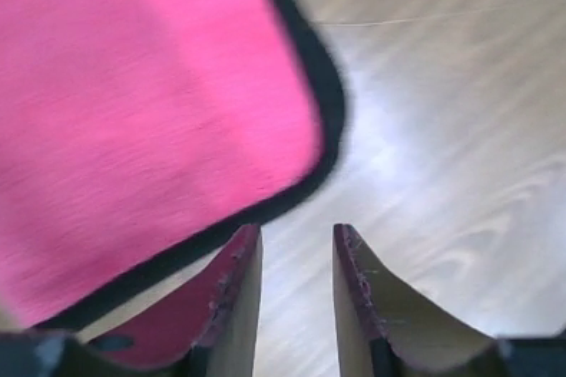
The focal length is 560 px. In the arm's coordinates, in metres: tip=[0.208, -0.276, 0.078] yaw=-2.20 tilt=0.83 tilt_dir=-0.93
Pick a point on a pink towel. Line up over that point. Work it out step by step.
Pink towel: at (69, 63)
Where the gripper would land: (242, 194)
Offset right in the image ~ -0.060 m
Offset up in the image ~ 0.049 m
Image right, in the arm's axes = (cos(yaw), sin(yaw)) = (cos(-2.20), sin(-2.20)) = (-0.589, -0.808)
Image up, in the arm's axes = (-sin(yaw), cos(yaw)) = (0.808, -0.589)
Move = offset right * image right + offset up * image up = -0.060 * (-0.589, -0.808) + 0.049 * (0.808, -0.589) = (0.075, 0.020) m
Target = tip + move = (0.208, -0.276) + (0.075, 0.020) = (0.283, -0.256) m
Distance to move = sqrt(0.075**2 + 0.020**2) = 0.078 m
Lined up before the move (within 0.02 m)? 0.078 >= 0.02, so no
